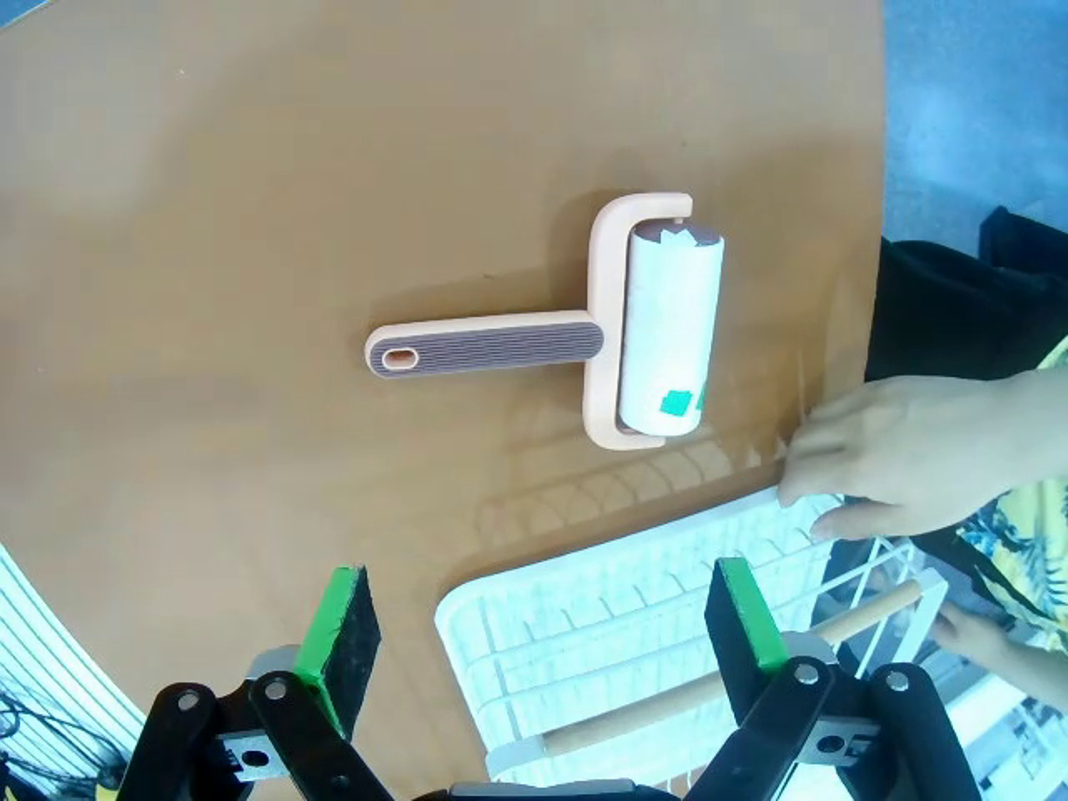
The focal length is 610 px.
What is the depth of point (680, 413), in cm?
31.1
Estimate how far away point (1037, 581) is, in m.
0.374
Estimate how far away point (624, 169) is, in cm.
27.8
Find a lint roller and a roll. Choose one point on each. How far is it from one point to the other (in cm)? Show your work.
Lint roller: pixel (643, 329), depth ≈ 29.3 cm
Roll: pixel (676, 259), depth ≈ 27.0 cm
Gap across the image ≈ 3.3 cm
Depth gap = 29.3 − 27.0 = 2.3 cm
Straight-line distance = √(gap across the image² + depth gap²) = √(3.3² + 2.3²) = 4.0 cm
